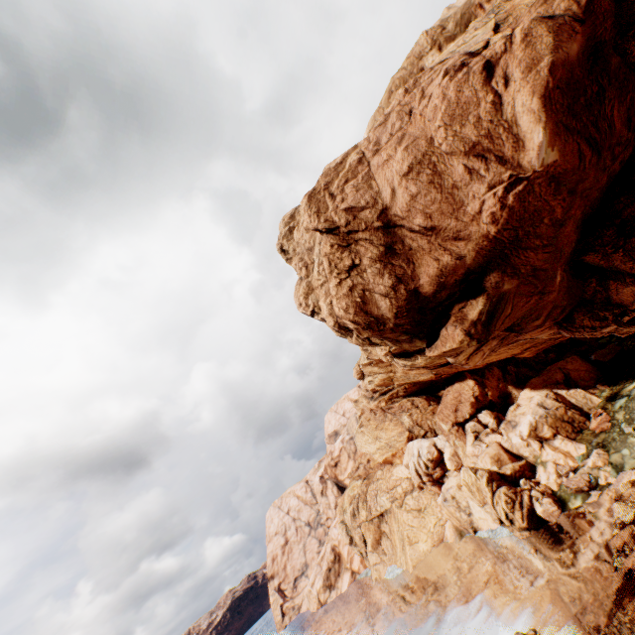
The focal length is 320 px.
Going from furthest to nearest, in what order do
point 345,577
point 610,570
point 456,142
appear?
point 345,577
point 610,570
point 456,142

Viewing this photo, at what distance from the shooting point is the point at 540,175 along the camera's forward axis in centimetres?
1445

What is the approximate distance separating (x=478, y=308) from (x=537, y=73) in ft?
36.3

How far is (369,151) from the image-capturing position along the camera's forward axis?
20188 millimetres

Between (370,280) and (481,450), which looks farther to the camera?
(481,450)

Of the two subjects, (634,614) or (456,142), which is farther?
(634,614)

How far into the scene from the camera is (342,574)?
75.1 meters

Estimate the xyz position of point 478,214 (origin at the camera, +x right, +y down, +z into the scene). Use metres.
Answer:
(8.06, -5.13, 15.87)

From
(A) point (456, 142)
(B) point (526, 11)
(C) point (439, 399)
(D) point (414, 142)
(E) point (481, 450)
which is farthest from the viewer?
(C) point (439, 399)

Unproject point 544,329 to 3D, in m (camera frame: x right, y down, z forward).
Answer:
(19.77, 1.08, 27.69)

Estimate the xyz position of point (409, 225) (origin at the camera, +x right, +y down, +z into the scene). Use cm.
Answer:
(525, -525, 1816)

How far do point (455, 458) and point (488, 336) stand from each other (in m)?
38.7

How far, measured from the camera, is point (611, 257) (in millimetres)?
19859

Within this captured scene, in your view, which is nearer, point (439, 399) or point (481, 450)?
point (481, 450)

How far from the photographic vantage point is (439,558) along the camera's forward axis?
48.3 metres

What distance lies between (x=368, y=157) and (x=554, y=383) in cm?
4411

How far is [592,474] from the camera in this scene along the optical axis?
112 ft

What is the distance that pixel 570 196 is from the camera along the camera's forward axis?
52.0 feet

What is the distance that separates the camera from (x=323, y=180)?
21344mm

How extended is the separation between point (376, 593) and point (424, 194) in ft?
220

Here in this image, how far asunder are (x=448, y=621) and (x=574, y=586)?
15154mm

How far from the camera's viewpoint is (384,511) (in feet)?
215

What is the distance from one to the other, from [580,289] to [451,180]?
14.2 meters
